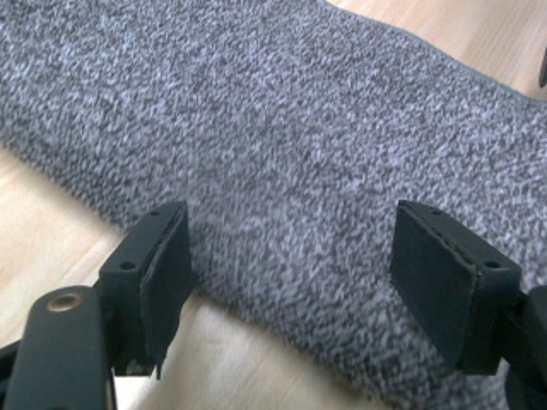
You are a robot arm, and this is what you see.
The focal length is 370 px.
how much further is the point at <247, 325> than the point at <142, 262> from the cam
3.9 cm
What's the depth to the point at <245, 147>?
11.3 cm
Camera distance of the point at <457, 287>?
7.0 cm
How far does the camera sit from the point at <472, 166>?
12.0 cm
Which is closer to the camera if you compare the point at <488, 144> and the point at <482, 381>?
the point at <482, 381>
